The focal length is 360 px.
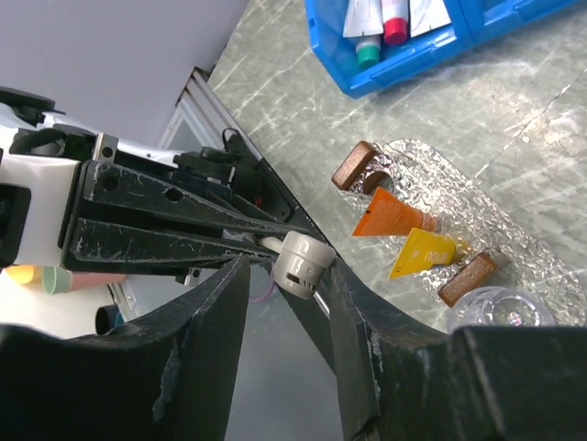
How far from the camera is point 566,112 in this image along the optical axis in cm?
35.2

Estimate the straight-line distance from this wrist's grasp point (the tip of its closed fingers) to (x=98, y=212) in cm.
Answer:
11.2

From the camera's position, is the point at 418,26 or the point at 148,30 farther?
the point at 148,30

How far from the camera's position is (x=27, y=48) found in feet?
1.79

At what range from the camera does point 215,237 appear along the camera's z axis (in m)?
0.21

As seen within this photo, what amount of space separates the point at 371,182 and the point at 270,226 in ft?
0.81

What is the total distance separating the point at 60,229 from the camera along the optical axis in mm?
190

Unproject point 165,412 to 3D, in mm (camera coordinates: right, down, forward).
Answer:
(-25, 35, 65)

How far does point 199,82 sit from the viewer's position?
724mm

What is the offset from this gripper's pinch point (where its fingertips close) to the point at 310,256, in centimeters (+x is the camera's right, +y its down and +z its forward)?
(0.9, -0.5, -1.9)

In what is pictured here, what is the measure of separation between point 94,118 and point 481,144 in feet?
2.20

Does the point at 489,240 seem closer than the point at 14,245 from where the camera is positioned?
No

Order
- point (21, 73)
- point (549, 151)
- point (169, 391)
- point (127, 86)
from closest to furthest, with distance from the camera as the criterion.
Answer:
point (169, 391) < point (549, 151) < point (21, 73) < point (127, 86)

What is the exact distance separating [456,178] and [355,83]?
0.17 m

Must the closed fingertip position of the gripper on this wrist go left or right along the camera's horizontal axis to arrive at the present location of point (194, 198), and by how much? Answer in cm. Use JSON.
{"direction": "left", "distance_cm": 5.5}

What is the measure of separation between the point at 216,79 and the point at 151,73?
0.12 m

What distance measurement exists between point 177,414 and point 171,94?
2.543 ft

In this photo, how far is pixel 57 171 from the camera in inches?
7.37

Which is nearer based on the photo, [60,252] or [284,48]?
[60,252]

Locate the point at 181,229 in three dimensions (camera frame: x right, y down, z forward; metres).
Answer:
(-0.069, 0.006, 0.209)

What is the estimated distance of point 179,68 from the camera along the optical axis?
710 mm

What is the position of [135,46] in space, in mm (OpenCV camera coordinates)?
(-290, -302, 628)

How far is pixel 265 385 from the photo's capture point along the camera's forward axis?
589mm

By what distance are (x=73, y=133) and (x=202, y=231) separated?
0.18m

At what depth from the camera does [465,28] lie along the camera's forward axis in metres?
0.36

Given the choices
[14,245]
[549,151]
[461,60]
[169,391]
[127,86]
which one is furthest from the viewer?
[127,86]

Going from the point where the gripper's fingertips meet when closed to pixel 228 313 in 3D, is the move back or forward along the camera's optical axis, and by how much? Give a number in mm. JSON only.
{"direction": "back", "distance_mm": 42}
